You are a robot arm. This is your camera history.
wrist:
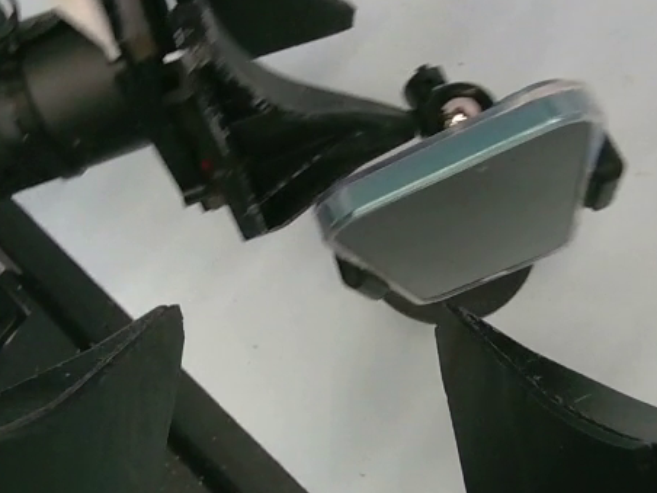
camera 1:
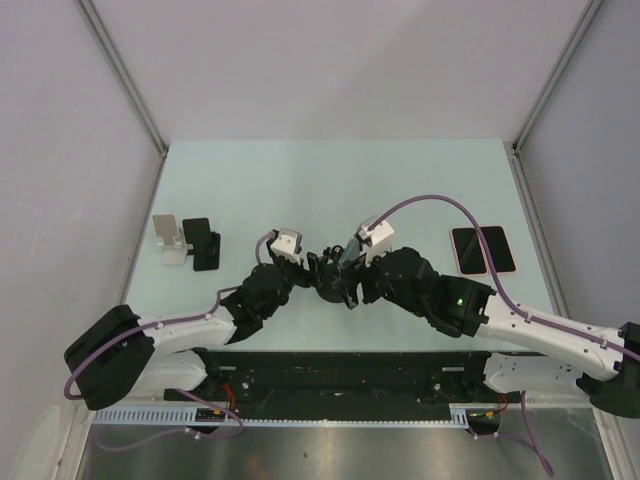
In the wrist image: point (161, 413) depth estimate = 13cm
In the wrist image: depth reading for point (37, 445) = 7cm
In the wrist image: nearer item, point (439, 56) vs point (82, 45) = point (82, 45)
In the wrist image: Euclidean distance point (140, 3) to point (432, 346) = 26cm
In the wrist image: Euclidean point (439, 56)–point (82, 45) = 28cm
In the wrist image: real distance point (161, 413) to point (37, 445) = 6cm
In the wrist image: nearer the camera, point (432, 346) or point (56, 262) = point (432, 346)
